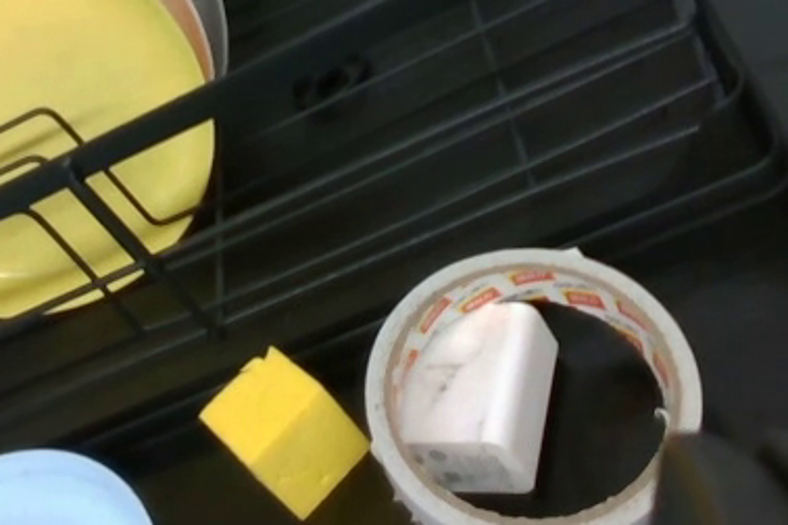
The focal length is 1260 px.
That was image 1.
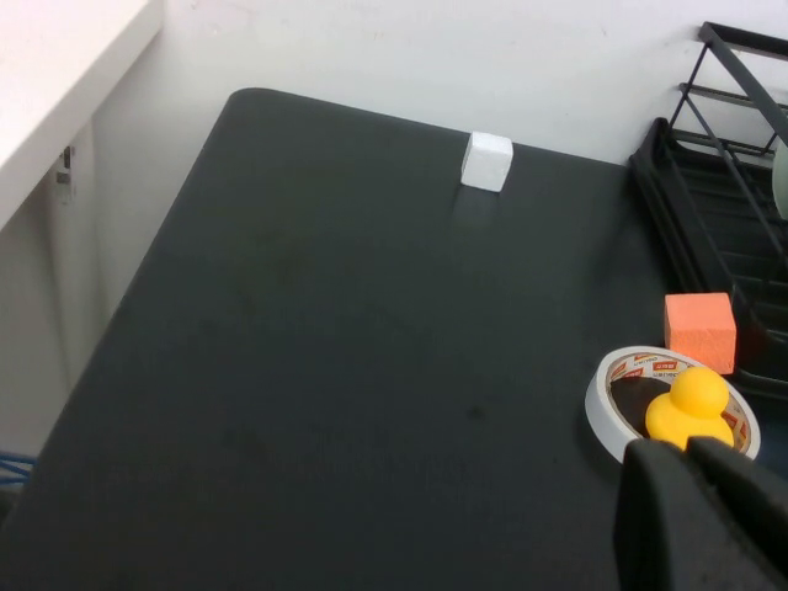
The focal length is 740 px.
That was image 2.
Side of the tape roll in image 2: right.
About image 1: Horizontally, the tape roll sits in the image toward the right.
